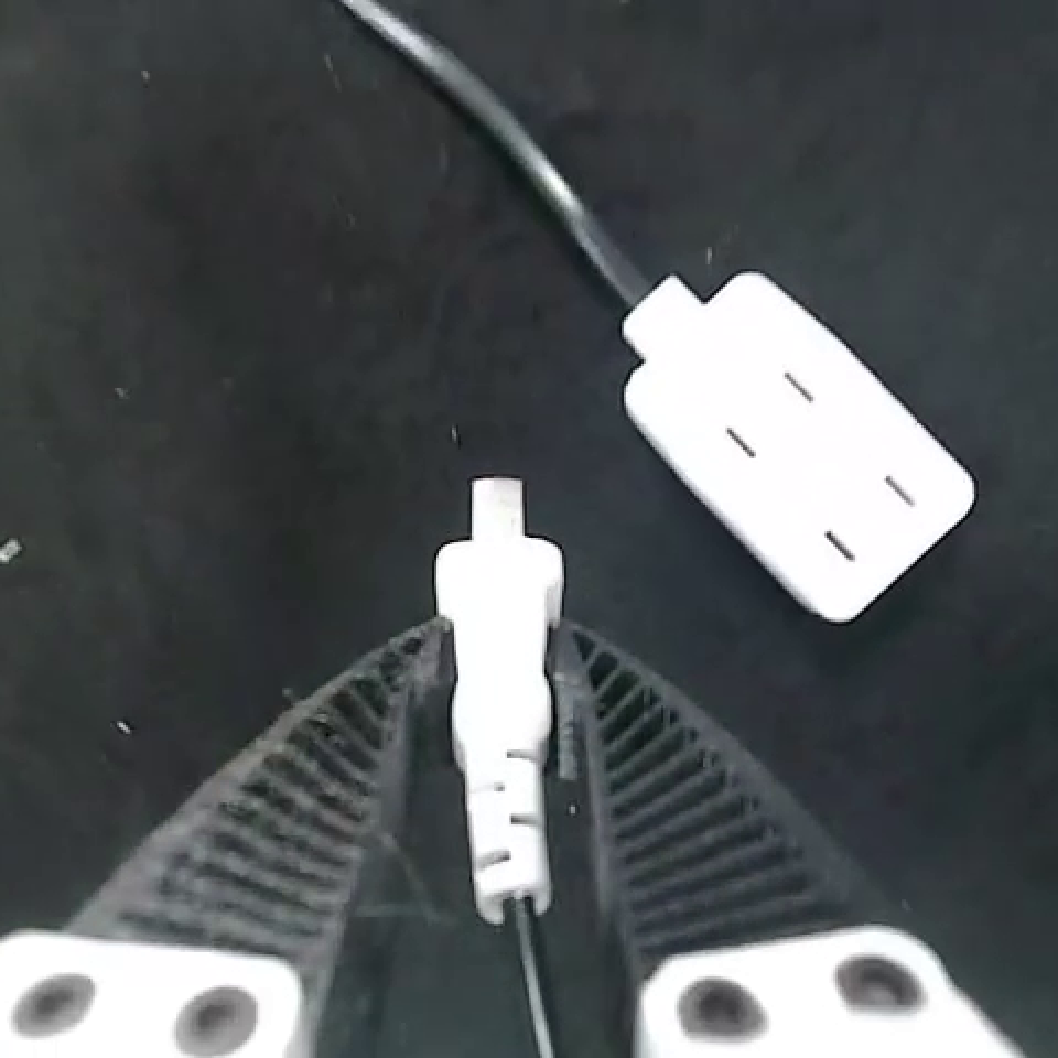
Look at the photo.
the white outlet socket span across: 30mm
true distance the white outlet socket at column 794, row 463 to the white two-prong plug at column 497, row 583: 48mm
